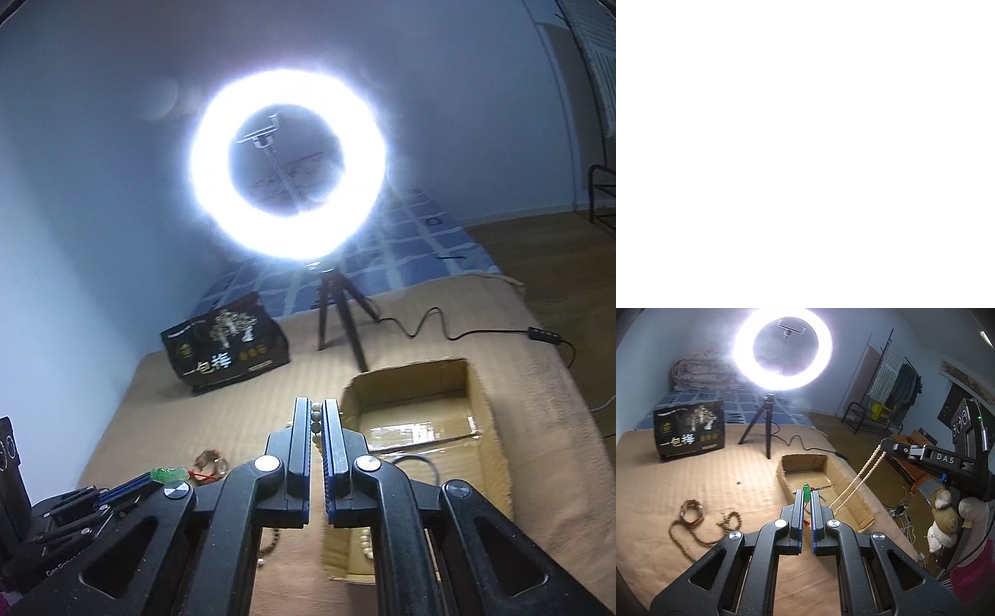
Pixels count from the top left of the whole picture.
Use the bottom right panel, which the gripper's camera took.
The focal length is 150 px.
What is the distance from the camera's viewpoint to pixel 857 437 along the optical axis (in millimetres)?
1881

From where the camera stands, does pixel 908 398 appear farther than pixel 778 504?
Yes

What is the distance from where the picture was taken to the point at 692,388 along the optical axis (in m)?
0.746

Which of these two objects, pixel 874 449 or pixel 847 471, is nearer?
pixel 847 471

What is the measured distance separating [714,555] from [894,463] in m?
1.856

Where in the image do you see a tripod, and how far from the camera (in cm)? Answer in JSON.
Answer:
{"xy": [767, 431], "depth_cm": 44.9}

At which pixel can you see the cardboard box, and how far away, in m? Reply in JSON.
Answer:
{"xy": [803, 460], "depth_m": 0.438}

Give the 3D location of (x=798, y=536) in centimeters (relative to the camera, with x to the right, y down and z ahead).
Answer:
(-0.4, 4.4, 7.3)

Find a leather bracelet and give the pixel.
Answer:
[690, 512]

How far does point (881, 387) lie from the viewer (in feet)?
5.688

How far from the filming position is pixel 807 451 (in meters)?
0.581

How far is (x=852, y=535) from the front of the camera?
0.224 feet

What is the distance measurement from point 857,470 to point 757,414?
104.9cm

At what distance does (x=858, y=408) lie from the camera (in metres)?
2.165

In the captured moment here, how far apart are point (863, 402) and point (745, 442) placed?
233.7 centimetres

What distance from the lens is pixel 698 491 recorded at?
27.7 centimetres

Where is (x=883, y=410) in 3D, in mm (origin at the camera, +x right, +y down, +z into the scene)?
(1233, -750, 1999)

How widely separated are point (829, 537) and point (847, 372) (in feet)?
7.463

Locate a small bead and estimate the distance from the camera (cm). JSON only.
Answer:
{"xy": [738, 483], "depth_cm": 35.0}

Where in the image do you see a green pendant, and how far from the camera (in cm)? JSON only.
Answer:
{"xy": [806, 488], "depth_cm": 12.4}

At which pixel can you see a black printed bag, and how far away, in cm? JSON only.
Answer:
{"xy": [689, 430], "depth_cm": 31.5}

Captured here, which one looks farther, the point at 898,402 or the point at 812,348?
the point at 898,402

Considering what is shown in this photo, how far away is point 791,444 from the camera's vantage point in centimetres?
58.1
